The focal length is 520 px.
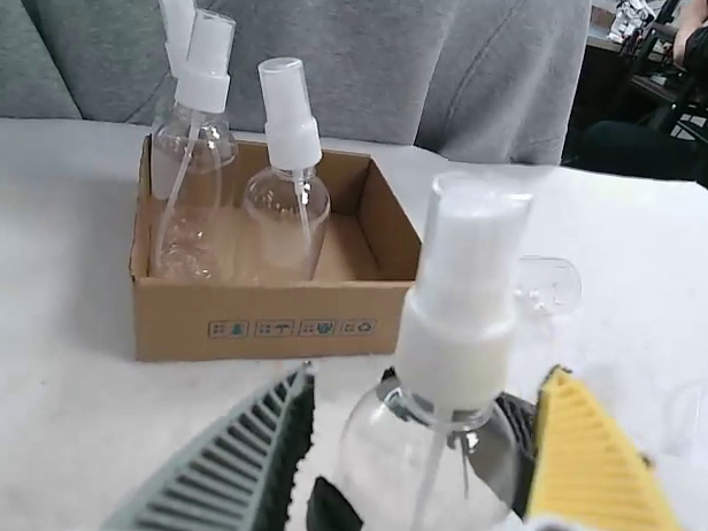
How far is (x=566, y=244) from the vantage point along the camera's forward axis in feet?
1.495

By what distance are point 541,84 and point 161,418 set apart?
42.6cm

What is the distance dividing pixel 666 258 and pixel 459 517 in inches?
18.11

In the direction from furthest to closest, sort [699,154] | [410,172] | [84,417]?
[699,154], [410,172], [84,417]

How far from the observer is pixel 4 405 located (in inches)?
8.89

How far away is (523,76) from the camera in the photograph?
0.463 m

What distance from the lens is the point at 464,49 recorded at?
1.453 feet

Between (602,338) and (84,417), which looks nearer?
(84,417)

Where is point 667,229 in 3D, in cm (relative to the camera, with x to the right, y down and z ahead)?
(32.1, -3.7, 53.2)

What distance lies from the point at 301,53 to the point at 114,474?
1.153 ft

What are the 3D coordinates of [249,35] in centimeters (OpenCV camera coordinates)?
(-8.4, -18.7, 42.4)

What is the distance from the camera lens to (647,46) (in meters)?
1.811

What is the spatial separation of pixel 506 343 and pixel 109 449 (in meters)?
0.189

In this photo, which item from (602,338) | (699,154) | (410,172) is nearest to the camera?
(602,338)

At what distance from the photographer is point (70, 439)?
0.221 m

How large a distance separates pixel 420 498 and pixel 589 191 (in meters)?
0.531

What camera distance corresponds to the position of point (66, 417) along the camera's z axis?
0.228m

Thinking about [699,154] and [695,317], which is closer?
[695,317]

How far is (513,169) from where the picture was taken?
560mm

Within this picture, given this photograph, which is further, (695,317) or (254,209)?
(695,317)

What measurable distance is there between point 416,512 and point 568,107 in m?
0.494

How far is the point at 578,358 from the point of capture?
337 millimetres

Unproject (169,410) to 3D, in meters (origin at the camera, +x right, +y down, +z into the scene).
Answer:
(-0.086, 0.067, 0.241)
